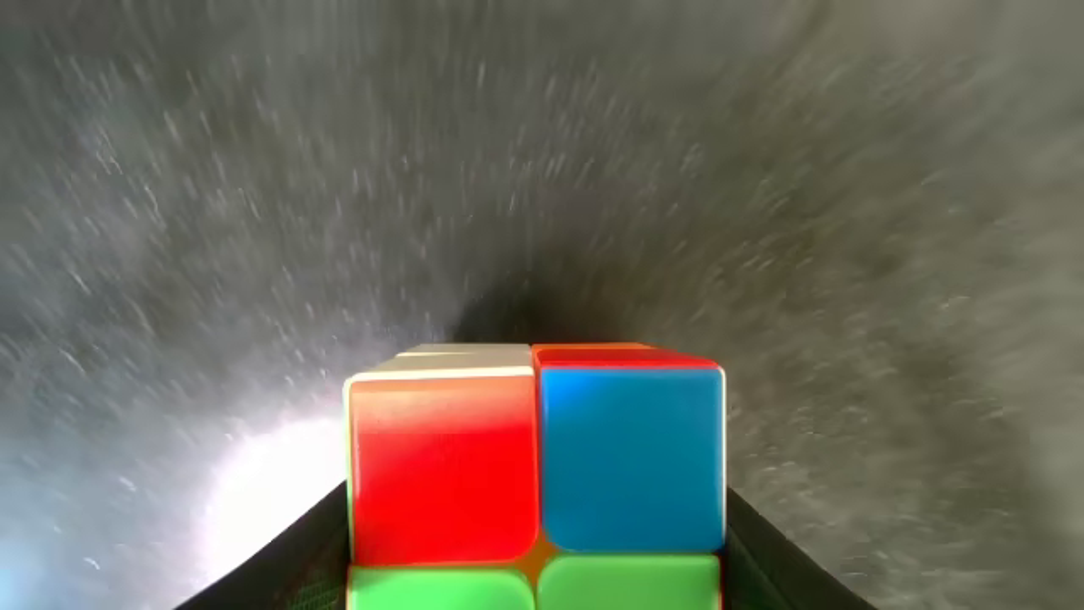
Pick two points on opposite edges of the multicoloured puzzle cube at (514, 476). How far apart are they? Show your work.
Actual span ~ 4.9 cm
Opposite edges: (349, 476), (724, 476)
Span in the image = 724 - 349 = 375 px
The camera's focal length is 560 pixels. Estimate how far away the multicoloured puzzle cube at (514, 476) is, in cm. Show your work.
Distance = focal length * actual span / span in the image = 560 * 4.9 / 375 = 7.3 cm
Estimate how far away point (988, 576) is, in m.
0.143
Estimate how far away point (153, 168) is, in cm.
13.7
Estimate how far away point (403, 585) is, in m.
0.070
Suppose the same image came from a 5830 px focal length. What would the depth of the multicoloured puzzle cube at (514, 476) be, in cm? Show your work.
Distance = focal length * actual span / span in the image = 5830 * 4.9 / 375 = 76.2 cm
